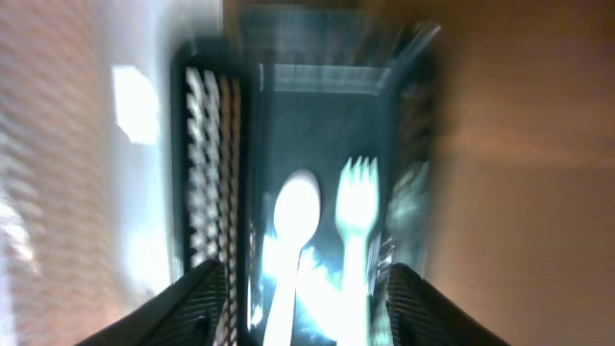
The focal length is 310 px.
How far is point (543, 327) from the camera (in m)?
0.223
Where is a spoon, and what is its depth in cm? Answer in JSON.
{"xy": [298, 203], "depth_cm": 23.4}
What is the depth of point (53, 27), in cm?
24.6
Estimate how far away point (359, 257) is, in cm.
23.5
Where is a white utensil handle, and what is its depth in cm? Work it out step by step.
Pixel: (356, 298)
Endpoints: (342, 291), (367, 291)
Apparent size = 367 - 342 = 25 px
Actual size ~ 1.9 cm
Distance = focal length * actual size / apparent size = 310 * 1.9 / 25 = 23.6 cm
